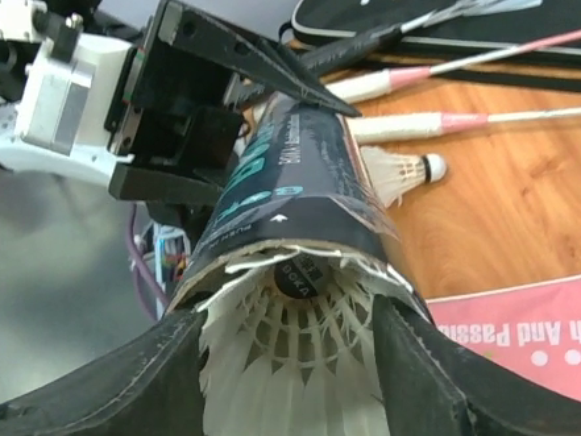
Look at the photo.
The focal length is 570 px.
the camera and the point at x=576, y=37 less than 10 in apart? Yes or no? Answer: no
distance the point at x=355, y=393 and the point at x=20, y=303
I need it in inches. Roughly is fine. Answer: 25 in
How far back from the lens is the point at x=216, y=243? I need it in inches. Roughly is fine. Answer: 6 in
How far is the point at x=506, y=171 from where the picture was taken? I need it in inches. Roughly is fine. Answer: 21 in
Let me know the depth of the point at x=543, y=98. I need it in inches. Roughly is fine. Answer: 22 in
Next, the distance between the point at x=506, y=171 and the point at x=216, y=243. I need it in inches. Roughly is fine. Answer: 18 in
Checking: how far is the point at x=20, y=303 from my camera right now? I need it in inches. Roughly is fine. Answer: 27 in
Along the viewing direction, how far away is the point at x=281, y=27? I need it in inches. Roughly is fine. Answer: 29 in
